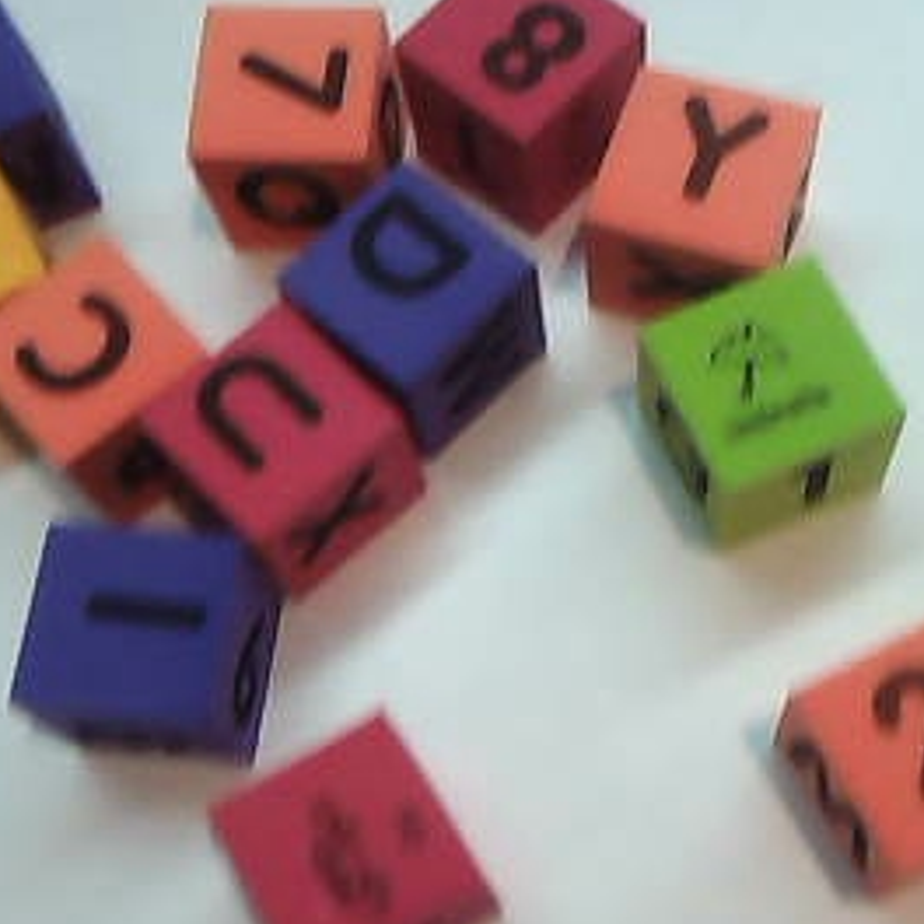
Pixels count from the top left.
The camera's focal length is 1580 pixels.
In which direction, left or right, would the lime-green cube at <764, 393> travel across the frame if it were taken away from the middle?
right
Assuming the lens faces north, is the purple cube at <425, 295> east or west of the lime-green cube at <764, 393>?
west
